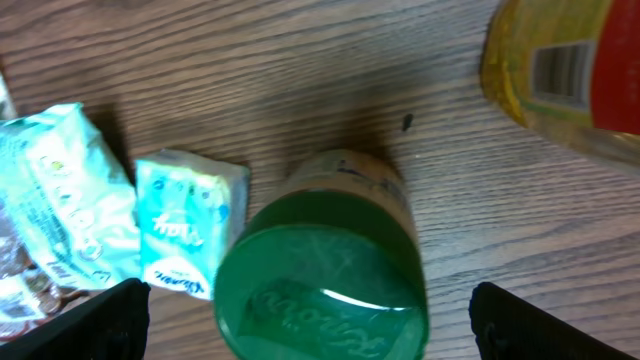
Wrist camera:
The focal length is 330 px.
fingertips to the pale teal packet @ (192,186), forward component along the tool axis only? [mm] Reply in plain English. The forward distance from the fingertips along the gripper's pointing direction to the pale teal packet @ (192,186) is 68 millimetres.
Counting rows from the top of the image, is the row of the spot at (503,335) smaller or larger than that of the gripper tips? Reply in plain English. The row number is larger for the spot at (503,335).
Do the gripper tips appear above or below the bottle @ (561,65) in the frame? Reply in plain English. The gripper tips appear below the bottle @ (561,65) in the frame.
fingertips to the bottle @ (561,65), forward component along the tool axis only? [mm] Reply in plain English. The forward distance from the fingertips along the gripper's pointing direction to the bottle @ (561,65) is 17 millimetres.
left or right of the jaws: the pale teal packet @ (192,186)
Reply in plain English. In this image, the pale teal packet @ (192,186) sits on the gripper's left.
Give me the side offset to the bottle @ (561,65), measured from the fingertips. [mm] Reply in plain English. For the fingers to line up with the bottle @ (561,65), the hand should shift 64 millimetres to the right.
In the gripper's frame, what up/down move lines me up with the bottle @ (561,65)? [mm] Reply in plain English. For the arm to point straight at the bottle @ (561,65), its up/down shift in the tool frame is 63 millimetres up.
